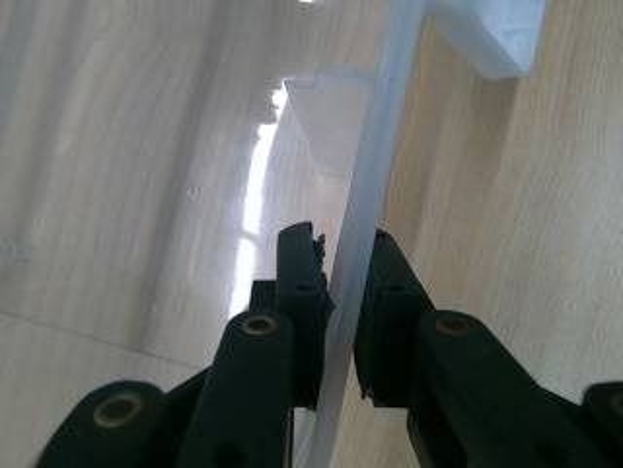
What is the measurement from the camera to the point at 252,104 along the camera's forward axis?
0.603 ft

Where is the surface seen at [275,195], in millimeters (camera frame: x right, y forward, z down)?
(-16, 181, -16)

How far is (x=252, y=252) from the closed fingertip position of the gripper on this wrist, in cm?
7.2

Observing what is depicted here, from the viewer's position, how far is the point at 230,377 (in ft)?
0.200

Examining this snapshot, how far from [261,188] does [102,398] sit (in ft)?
0.429

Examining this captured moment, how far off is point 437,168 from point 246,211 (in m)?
0.081

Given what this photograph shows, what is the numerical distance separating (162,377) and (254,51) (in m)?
0.148

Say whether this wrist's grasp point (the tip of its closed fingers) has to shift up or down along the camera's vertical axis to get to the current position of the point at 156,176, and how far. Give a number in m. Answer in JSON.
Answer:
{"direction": "up", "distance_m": 0.033}

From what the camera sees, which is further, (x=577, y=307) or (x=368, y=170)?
(x=577, y=307)

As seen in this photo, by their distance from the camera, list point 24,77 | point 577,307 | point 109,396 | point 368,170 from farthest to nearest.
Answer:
1. point 24,77
2. point 577,307
3. point 368,170
4. point 109,396

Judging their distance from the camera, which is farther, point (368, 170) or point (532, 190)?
point (532, 190)

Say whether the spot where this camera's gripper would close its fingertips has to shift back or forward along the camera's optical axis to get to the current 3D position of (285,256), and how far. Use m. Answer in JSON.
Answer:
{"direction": "back", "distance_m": 0.021}

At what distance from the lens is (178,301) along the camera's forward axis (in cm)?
18.0

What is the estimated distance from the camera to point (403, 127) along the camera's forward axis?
0.585ft

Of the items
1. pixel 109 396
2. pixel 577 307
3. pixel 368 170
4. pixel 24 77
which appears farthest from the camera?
pixel 24 77

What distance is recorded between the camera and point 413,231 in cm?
17.5

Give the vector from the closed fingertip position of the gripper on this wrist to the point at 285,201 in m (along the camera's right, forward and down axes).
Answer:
(-0.015, 0.067, -0.021)

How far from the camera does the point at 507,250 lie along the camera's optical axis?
6.77 inches

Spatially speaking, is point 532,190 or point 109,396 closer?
point 109,396

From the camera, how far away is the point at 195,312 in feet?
0.589

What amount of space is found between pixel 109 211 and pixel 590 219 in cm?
20.0

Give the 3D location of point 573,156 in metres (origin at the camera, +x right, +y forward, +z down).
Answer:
(0.103, 0.172, -0.031)

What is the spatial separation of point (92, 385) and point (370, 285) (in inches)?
6.12

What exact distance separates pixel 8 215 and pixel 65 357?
0.072 meters

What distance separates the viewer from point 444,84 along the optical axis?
17.8 cm

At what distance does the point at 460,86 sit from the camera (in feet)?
0.582

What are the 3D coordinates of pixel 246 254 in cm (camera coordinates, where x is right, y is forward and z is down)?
(-2.8, 18.0, 0.9)
